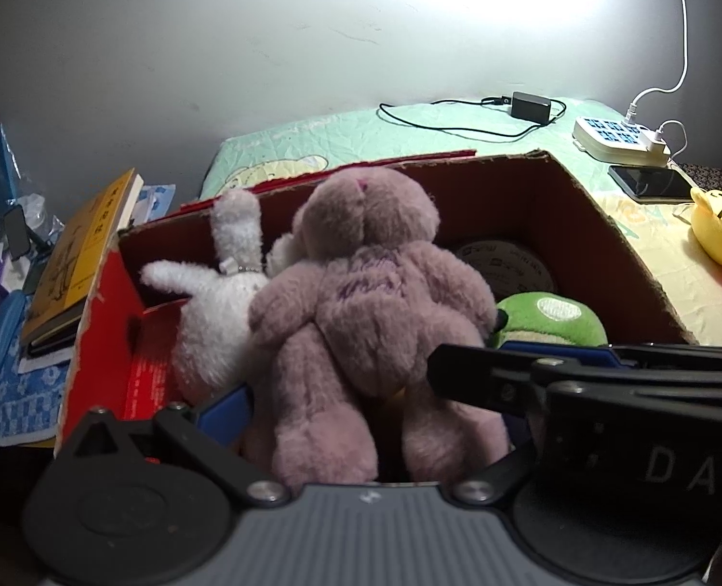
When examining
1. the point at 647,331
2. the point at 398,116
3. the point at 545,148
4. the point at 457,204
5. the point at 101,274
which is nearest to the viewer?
the point at 647,331

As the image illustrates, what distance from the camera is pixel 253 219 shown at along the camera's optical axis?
18.3 centimetres

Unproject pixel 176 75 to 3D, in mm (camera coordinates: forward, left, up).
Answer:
(440, 297, 346)

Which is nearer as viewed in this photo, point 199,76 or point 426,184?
point 426,184

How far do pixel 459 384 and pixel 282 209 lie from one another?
0.145 meters

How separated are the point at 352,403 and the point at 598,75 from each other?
789mm

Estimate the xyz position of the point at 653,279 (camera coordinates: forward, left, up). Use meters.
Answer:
(0.131, -0.140, 0.007)

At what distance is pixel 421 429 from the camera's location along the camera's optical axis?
0.368 ft

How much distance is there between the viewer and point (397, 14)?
0.429 metres

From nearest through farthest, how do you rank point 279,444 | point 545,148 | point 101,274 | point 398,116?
point 279,444, point 101,274, point 545,148, point 398,116

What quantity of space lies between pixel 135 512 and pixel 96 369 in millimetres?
149

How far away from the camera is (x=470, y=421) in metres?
0.109

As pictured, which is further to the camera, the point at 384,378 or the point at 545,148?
the point at 545,148

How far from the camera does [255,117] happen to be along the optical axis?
0.532 metres

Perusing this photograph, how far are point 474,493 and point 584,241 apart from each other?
180 mm

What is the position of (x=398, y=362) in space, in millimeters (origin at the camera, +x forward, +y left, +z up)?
(125, -13, -24)

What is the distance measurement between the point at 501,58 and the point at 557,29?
0.453ft

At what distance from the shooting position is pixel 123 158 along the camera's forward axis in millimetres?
518

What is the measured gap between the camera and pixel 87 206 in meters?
0.442

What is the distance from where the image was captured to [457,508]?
55 mm

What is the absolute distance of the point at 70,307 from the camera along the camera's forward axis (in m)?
0.299

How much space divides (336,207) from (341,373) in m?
0.068

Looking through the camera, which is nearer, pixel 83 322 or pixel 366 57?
pixel 83 322
